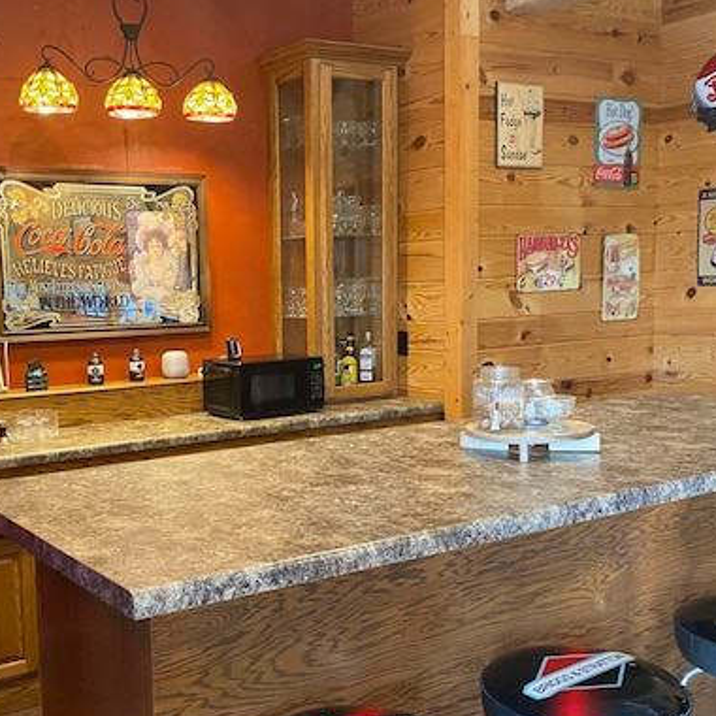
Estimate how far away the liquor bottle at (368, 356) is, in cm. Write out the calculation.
Edges: (368, 330), (368, 383)
Real size ≈ 23.2 cm
Size in pixels = 383 − 330 = 53 px
Focal length ≈ 950 px
Distance = focal length × real size / size in pixels = 950 × 23.2 / 53 = 415.8 cm
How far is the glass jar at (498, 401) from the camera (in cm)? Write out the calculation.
Edges: (497, 365), (497, 431)
Real size ≈ 15.7 cm
Size in pixels = 431 − 365 = 66 px
Distance = focal length × real size / size in pixels = 950 × 15.7 / 66 = 226.0 cm
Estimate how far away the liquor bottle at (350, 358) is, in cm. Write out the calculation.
Edges: (347, 332), (350, 385)
Real size ≈ 22.8 cm
Size in pixels = √((350 − 347)² + (385 − 332)²) = 53 px
Distance = focal length × real size / size in pixels = 950 × 22.8 / 53 = 408.7 cm
